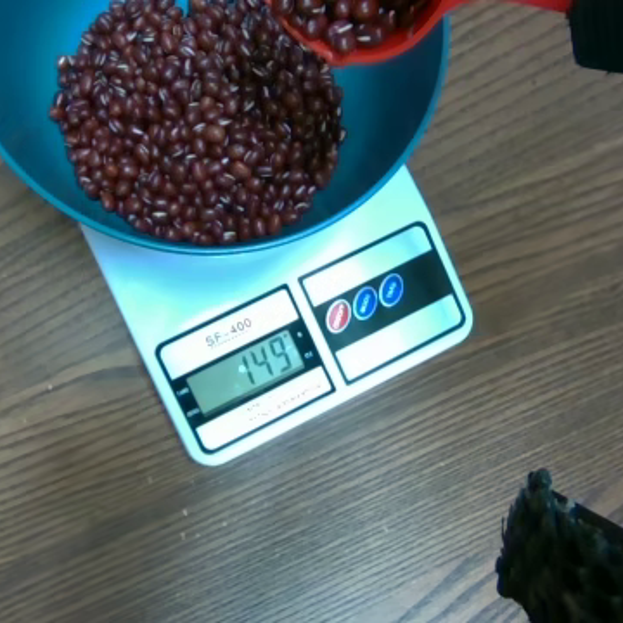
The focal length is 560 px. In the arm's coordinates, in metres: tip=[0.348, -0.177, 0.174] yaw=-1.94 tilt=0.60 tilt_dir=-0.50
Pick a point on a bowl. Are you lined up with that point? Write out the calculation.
Bowl: pixel (7, 87)
Going straight down, the gripper lands at: (215, 435)
Offset right in the picture ≈ -0.080 m
Offset up in the picture ≈ 0.130 m
Picture right, in the arm's axes = (cos(yaw), sin(yaw)) = (cos(-1.94), sin(-1.94)) = (-0.361, -0.933)
Picture up, in the arm's axes = (-sin(yaw), cos(yaw)) = (0.933, -0.361)
Move = offset right * picture right + offset up * picture up = -0.080 * (-0.361, -0.933) + 0.130 * (0.933, -0.361) = (0.150, 0.028) m
Target = tip + move = (0.348, -0.177) + (0.150, 0.028) = (0.498, -0.149) m
Distance to move = sqrt(0.150^2 + 0.028^2) = 0.153 m
Lined up (within 0.02 m)? 0.153 >= 0.02, so no
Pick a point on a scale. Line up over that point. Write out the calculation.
Scale: pixel (291, 353)
Going straight down, the gripper lands at: (215, 435)
Offset right in the picture ≈ 0.035 m
Offset up in the picture ≈ 0.037 m
Picture right, in the arm's axes = (cos(yaw), sin(yaw)) = (cos(-1.94), sin(-1.94)) = (-0.361, -0.933)
Picture up, in the arm's axes = (-sin(yaw), cos(yaw)) = (0.933, -0.361)
Move = offset right * picture right + offset up * picture up = 0.035 * (-0.361, -0.933) + 0.037 * (0.933, -0.361) = (0.022, -0.046) m
Target = tip + move = (0.348, -0.177) + (0.022, -0.046) = (0.370, -0.223) m
Distance to move = sqrt(0.022^2 + (-0.046)^2) = 0.051 m
Lined up already (within 0.02 m)? 0.051 >= 0.02, so no
